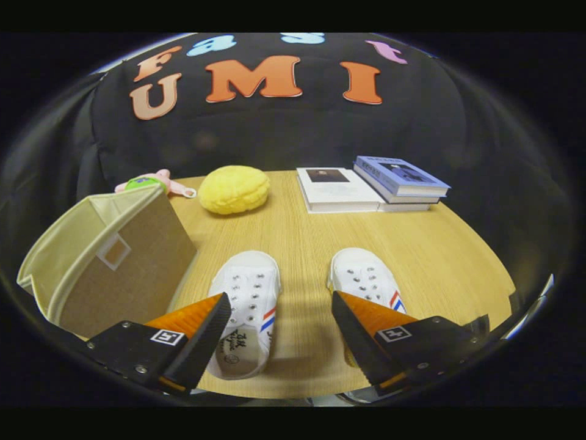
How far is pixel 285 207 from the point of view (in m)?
0.331

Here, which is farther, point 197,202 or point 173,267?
point 197,202

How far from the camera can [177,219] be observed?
189mm

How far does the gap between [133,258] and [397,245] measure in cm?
36.7

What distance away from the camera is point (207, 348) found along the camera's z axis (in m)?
0.073

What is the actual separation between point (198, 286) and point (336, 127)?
595 millimetres

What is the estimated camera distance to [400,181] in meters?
0.303

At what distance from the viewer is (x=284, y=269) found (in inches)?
8.44

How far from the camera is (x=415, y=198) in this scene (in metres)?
0.314

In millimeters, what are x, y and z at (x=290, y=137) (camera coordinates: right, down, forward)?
(-5, -277, 517)

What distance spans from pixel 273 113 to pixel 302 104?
0.333 feet

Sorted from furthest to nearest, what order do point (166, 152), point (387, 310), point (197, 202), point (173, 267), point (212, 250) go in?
point (166, 152) > point (197, 202) > point (212, 250) > point (173, 267) > point (387, 310)

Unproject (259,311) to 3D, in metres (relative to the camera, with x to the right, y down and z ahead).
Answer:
(-0.029, 0.085, 0.136)

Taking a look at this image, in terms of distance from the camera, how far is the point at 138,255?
0.384 ft

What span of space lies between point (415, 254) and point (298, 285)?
210mm

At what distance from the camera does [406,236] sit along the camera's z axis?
0.271m

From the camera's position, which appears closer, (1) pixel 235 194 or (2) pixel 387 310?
(2) pixel 387 310

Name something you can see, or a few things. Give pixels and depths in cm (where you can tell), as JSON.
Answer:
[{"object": "beige fabric storage box", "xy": [116, 263]}, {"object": "yellow round plush", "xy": [234, 190], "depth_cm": 27.5}, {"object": "wooden table", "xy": [304, 244], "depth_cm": 25.3}]
